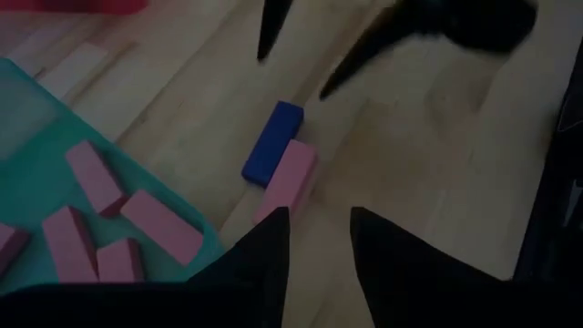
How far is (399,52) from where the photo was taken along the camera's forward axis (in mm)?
291

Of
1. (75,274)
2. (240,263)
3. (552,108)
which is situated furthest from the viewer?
(552,108)

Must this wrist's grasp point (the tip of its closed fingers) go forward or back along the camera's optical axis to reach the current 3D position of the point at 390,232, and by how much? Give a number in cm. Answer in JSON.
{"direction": "back", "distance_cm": 2.9}

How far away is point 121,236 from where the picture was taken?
0.759ft

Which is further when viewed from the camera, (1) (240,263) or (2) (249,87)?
(2) (249,87)

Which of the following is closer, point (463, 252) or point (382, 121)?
point (463, 252)

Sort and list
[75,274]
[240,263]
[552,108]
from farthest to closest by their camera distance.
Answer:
[552,108]
[75,274]
[240,263]

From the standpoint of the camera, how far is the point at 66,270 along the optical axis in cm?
20.8

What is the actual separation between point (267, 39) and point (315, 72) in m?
0.115

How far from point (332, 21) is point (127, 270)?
11.85 inches

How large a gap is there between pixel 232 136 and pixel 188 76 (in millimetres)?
90

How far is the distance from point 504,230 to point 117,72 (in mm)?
382

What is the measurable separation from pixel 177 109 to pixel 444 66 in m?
0.258

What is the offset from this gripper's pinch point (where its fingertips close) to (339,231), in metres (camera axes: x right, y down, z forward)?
(0.024, 0.030, 0.112)

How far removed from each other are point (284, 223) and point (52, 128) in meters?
0.305

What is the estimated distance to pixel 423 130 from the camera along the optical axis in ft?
0.826

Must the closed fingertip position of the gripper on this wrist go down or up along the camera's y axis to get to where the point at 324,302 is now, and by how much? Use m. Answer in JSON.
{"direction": "down", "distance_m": 0.075}

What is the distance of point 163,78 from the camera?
0.300 metres

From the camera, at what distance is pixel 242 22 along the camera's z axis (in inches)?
12.90

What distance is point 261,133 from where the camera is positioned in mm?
247

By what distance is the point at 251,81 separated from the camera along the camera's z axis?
29.0cm

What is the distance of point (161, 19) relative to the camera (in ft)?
1.119

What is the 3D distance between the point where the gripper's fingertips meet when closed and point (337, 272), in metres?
0.116

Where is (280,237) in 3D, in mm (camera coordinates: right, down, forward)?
(-4, 19, 78)

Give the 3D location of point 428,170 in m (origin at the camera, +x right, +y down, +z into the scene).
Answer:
(0.109, 0.003, 0.236)

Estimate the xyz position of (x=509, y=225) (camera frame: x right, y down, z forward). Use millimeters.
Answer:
(158, 43, 213)

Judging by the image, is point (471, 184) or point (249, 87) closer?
point (471, 184)
